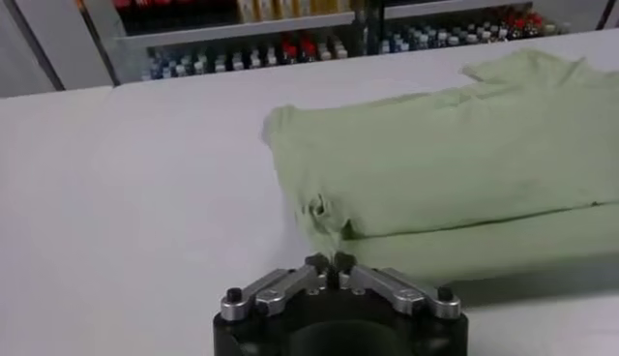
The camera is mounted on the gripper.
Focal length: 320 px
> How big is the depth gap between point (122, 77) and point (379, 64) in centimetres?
61.0 cm
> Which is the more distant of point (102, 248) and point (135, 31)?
point (135, 31)
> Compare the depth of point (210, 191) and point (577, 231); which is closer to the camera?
point (577, 231)
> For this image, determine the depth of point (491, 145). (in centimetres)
37.9 cm
